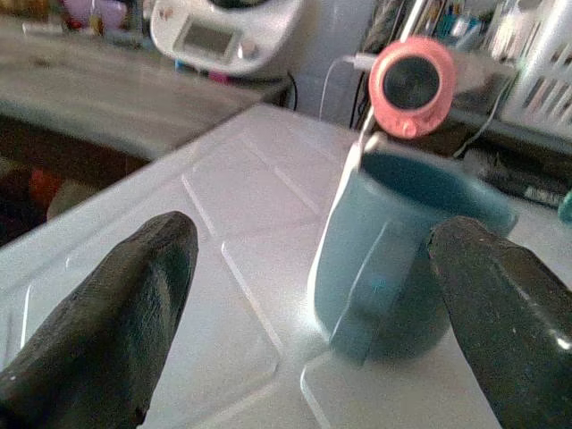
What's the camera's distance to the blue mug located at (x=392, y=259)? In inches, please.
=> approximately 5.7 inches
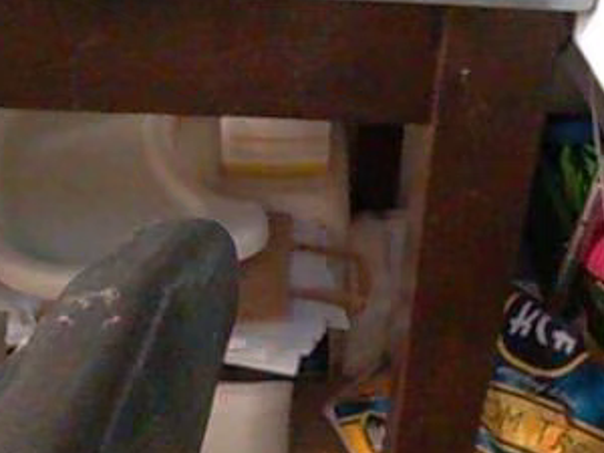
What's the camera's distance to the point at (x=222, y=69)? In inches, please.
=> approximately 16.3 inches
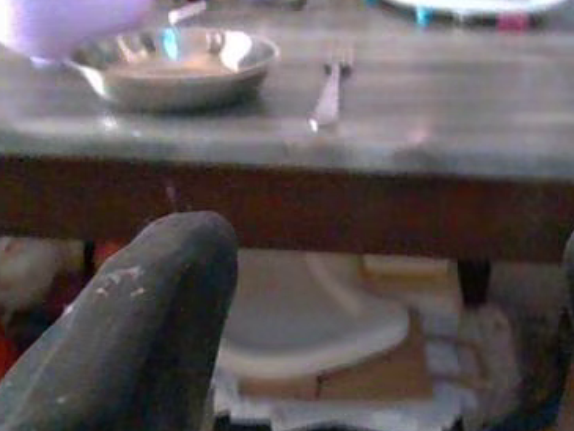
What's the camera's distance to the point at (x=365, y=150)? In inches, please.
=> approximately 14.6 inches
